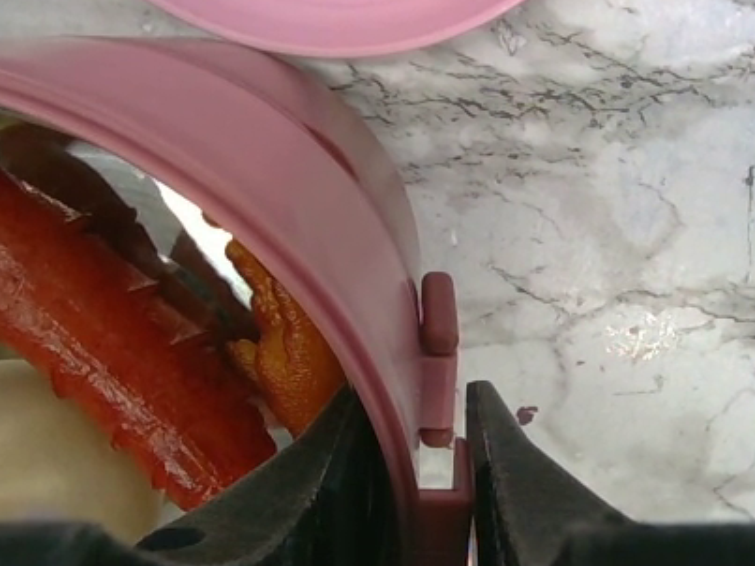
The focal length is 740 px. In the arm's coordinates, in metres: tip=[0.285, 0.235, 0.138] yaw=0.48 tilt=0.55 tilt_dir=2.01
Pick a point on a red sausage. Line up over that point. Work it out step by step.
Red sausage: pixel (14, 259)
Where the gripper would land: (426, 399)
Gap right in the image ≈ -0.072 m
Gap up in the image ≈ 0.034 m
Image right, in the arm's axes = (cos(yaw), sin(yaw)) = (cos(0.48), sin(0.48)) = (0.887, 0.462)
Image up, in the arm's axes = (-sin(yaw), cos(yaw)) = (-0.462, 0.887)
Move = gap right × image right + gap up × image up = -0.072 × (0.887, 0.462) + 0.034 × (-0.462, 0.887) = (-0.080, -0.003) m
New position = tip + move = (0.285, 0.235) + (-0.080, -0.003) = (0.205, 0.232) m
Length of the move = √((-0.080)² + (-0.003)²) = 0.080 m
Lined up before the move (within 0.02 m)? 0.080 ≥ 0.02, so no
